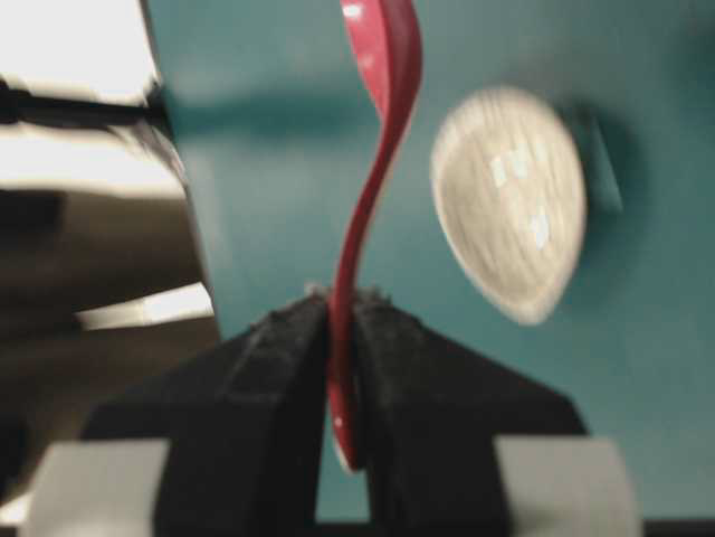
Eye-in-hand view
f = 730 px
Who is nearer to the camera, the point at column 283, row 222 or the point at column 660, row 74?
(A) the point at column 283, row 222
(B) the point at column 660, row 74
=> B
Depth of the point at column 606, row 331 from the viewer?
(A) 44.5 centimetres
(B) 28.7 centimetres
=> B
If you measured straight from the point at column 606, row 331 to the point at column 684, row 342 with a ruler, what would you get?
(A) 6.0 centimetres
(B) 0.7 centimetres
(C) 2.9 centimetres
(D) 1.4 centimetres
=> C
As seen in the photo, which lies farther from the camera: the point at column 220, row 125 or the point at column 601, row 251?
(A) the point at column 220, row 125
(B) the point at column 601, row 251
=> A
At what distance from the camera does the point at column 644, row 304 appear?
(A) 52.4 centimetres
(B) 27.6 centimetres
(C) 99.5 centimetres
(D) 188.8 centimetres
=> B
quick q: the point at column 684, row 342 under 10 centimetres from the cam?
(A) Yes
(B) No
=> B
